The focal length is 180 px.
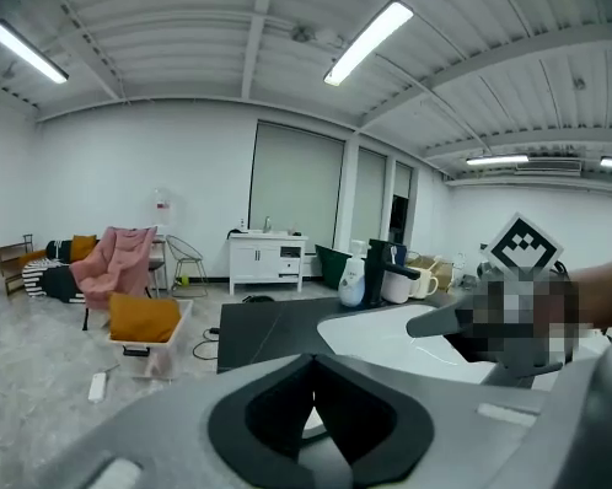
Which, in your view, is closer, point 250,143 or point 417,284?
point 417,284

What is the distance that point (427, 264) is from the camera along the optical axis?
8.605 ft

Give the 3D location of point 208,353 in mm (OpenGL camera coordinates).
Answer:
(-734, -786, -1141)

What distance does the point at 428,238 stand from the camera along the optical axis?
4.12 meters

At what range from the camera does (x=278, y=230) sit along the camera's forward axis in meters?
3.00

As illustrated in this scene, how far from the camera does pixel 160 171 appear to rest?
2178 millimetres

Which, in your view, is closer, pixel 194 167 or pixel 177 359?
pixel 177 359

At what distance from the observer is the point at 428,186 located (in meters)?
3.97

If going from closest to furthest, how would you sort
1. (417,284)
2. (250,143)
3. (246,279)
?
(417,284) → (246,279) → (250,143)

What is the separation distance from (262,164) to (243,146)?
1.251 ft

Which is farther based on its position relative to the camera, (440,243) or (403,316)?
(440,243)

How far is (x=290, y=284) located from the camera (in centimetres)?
283.0

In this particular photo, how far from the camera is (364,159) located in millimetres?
3435

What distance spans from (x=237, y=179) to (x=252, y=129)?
841mm

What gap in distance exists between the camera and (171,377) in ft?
2.68

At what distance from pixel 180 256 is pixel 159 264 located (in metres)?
0.35

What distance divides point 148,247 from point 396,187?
438.6cm

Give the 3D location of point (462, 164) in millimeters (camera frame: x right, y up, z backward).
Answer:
(3694, 2043, -3505)

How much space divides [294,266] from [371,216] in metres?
2.04

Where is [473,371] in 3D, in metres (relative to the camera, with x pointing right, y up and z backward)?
(0.298, -0.216, -0.209)

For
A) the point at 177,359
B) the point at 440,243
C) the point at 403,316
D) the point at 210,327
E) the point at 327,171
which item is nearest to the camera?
the point at 403,316

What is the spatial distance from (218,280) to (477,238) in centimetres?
564.6

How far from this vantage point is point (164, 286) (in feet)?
6.82
